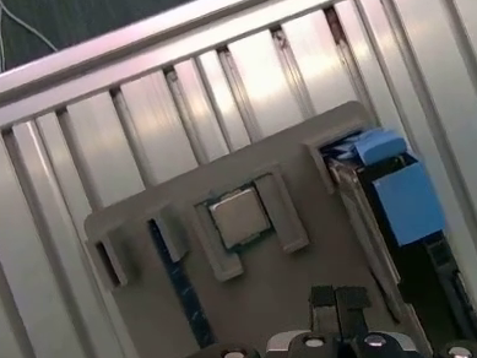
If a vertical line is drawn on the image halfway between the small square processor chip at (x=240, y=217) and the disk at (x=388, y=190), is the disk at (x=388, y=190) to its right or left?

right

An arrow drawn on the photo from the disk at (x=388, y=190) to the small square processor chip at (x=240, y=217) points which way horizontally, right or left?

left

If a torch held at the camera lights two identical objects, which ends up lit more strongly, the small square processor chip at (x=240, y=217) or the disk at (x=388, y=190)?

the disk

